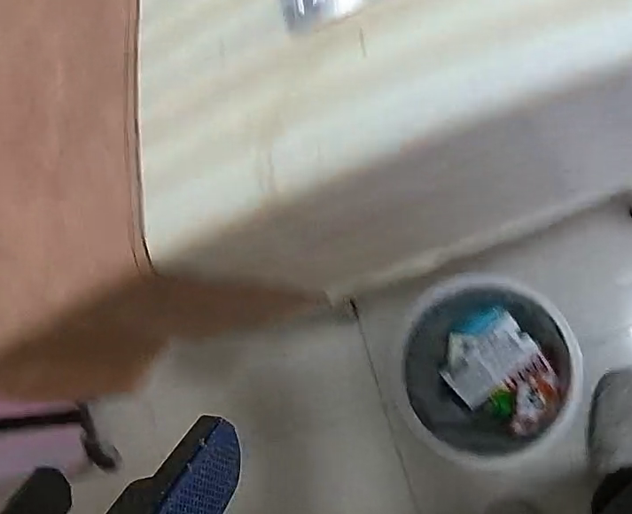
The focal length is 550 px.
ok so the spot at pixel <573, 132> and the spot at pixel <18, 78>, which one is further away from the camera in this shot
Return JSON. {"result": "spot at pixel <18, 78>"}
What depth does the camera see the spot at pixel <405, 161> at in inches? Return JSON. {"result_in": 11.2}
In this picture, how far from the camera is the spot at pixel <145, 411> in inches? Return JSON. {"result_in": 50.1}
Give the 3D distance separating the spot at pixel <573, 132> and the spot at pixel <528, 188>. Measure in inches. Return JSON. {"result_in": 3.3}
If I'm looking through this camera, how far away is the spot at pixel <528, 188> in inches? Return JSON. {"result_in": 14.5}
distance camera the spot at pixel <209, 382>
Measure in inches. Return JSON. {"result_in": 46.6}
